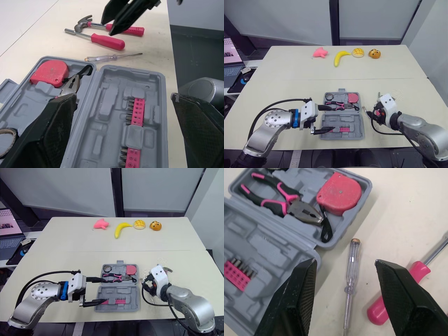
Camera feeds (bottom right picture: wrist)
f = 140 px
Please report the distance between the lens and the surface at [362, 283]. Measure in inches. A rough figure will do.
7

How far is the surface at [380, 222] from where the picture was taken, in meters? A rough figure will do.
0.19

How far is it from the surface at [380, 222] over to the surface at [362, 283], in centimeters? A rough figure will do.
9

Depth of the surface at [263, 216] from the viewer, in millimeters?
193

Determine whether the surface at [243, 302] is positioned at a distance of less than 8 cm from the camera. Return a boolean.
False

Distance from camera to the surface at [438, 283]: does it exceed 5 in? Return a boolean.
True

